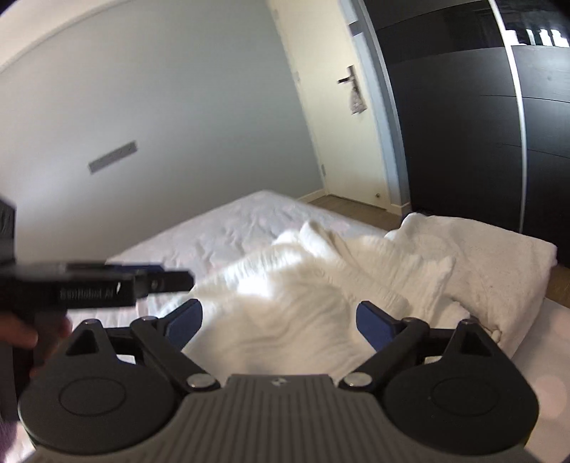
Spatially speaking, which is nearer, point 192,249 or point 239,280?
point 239,280

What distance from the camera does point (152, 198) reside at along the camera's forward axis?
6.404ft

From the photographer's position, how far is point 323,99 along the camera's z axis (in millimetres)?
1932

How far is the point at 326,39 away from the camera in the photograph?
1.529 m

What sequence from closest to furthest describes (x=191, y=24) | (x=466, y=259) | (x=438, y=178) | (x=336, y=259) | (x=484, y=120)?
(x=336, y=259) → (x=466, y=259) → (x=484, y=120) → (x=438, y=178) → (x=191, y=24)

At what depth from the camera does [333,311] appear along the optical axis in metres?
0.188

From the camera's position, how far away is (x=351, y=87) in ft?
5.222

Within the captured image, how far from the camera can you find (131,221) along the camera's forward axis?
1927mm

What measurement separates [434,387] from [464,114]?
4.862 feet

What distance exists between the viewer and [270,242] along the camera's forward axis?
833 millimetres

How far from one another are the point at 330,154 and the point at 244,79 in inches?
39.60

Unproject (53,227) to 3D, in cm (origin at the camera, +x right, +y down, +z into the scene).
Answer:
(-190.9, -10.6, 162.9)

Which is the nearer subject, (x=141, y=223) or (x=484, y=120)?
(x=484, y=120)

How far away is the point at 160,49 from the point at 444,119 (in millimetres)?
2127

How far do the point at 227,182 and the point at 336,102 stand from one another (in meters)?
1.098

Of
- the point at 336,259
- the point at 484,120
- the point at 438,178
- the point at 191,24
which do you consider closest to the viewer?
the point at 336,259

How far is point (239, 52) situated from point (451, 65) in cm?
170.0

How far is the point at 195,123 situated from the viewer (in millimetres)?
1925

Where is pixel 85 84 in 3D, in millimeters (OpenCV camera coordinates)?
(-1591, -1262, 1435)

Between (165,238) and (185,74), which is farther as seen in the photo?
(185,74)

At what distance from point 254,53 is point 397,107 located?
4.409 feet

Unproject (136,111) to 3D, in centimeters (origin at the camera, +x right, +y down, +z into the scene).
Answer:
(-114.7, -102.0, 170.6)

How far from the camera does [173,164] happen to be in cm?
195.0
